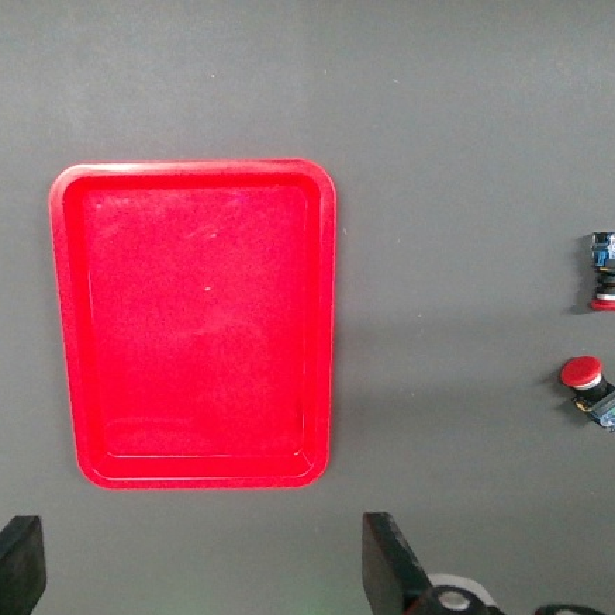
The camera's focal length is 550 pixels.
Query: Do you know how wide the red tray at x=193, y=324 is in inches?
Result: 10.6
Query: Please report the distance between the lens and the red tray at x=193, y=324. Answer in inches.
Result: 22.1
Query: the depth at the red buttons at x=594, y=387 in inches?
Result: 21.7
Query: Not the pixel distance, the real one: how far is the red buttons at x=594, y=387 from the red tray at x=193, y=324 in inches?
Result: 16.3
